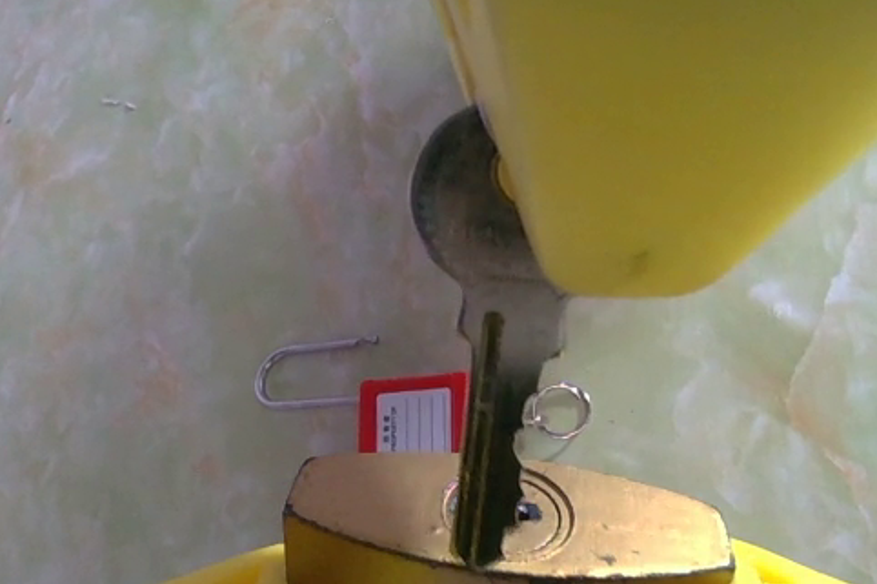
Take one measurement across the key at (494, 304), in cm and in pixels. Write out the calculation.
Physical size ≈ 3.7 cm
Edge pixels: (471, 108), (519, 502)
Size in the image = √((519 − 471)² + (502 − 108)²) = 397 px
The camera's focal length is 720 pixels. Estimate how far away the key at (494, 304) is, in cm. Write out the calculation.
Depth = focal length × physical size / size in the image = 720 × 3.7 / 397 = 6.7 cm
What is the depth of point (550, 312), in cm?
6.3
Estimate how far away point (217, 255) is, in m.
0.340
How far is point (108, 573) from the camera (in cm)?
31.5
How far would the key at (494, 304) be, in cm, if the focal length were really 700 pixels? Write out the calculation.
Depth = focal length × physical size / size in the image = 700 × 3.7 / 397 = 6.5 cm
